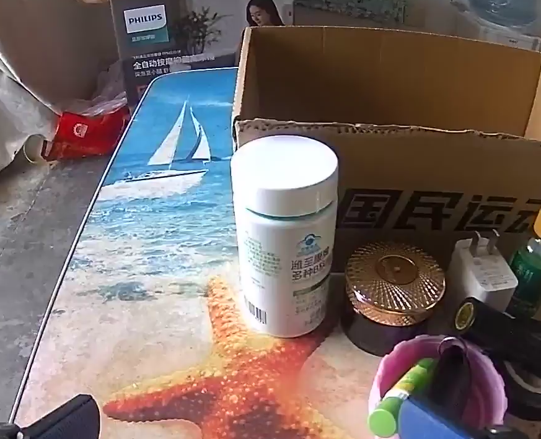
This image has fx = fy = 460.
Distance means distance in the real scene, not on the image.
Going straight from point (265, 240) to point (90, 13) covers 1742 mm.
Of point (328, 378) and point (90, 13), the camera is farther from point (90, 13).
The nearer to the camera, of point (443, 430) and point (453, 26), is point (443, 430).
The range from the camera to point (109, 376) is 257 mm.
